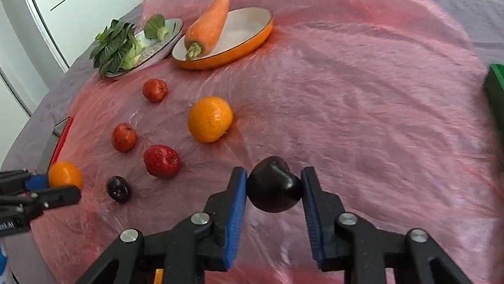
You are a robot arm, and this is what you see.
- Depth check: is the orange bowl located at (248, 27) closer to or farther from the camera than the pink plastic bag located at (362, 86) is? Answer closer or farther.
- Farther
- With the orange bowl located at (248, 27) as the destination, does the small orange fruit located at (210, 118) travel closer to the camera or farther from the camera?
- Farther
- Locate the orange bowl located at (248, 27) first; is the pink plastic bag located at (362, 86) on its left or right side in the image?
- Right
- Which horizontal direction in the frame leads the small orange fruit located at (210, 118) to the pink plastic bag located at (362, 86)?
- Right
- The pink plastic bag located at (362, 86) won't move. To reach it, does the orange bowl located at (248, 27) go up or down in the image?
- Down
